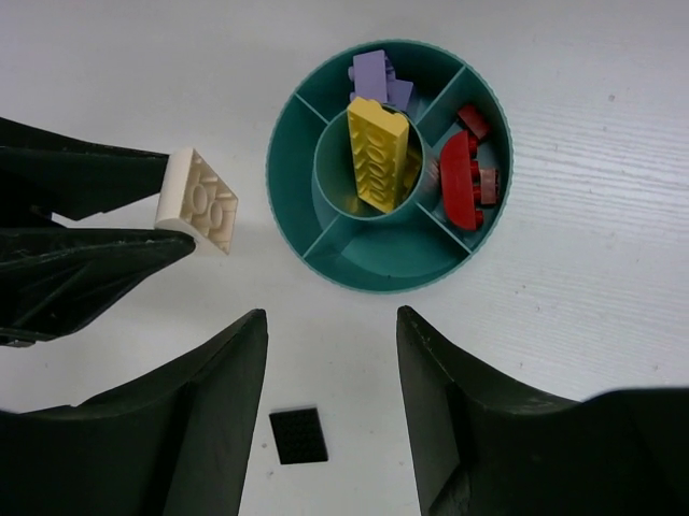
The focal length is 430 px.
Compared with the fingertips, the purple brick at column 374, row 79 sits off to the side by 2.2 centimetres right.
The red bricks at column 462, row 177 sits 15.9 centimetres from the gripper's fingertips.
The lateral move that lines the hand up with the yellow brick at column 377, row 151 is 2.2 centimetres right.
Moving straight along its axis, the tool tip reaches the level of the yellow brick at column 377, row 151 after 11.4 centimetres.
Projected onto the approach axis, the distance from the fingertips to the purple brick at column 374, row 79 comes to 16.2 centimetres.
